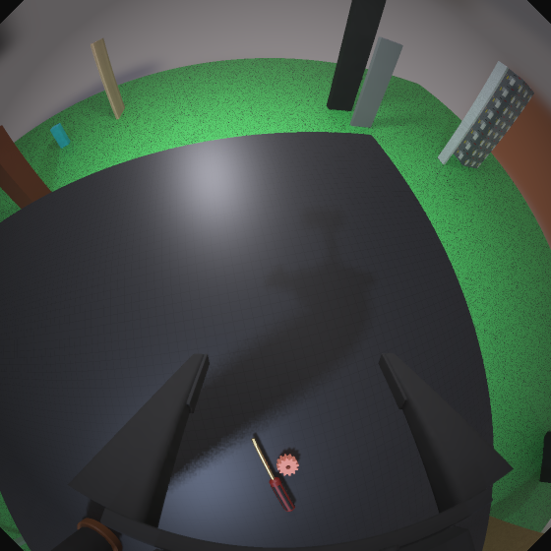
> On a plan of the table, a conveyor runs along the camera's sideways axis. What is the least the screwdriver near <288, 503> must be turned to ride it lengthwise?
68 degrees
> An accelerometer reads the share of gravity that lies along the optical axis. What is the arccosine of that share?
23 degrees
